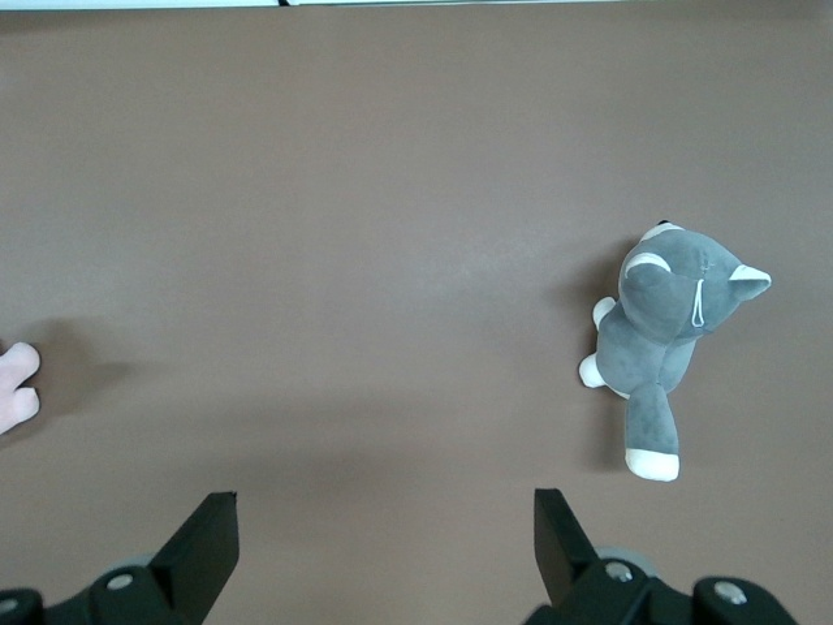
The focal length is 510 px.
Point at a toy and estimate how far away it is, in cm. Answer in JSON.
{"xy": [21, 361], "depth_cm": 59.2}
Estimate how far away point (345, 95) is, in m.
0.628
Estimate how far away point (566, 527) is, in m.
0.122
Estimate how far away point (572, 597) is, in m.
0.097
